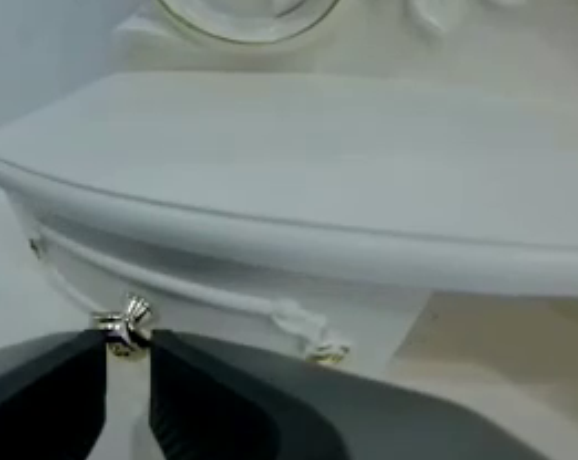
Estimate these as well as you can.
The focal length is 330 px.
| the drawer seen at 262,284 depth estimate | 11.8 cm |
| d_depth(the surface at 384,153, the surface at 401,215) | 2.4 cm |
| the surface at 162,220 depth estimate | 7.9 cm |
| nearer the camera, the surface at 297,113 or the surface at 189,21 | The surface at 297,113 |
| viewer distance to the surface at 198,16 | 15.5 cm |
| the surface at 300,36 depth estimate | 15.9 cm |
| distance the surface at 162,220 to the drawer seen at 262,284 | 4.9 cm |
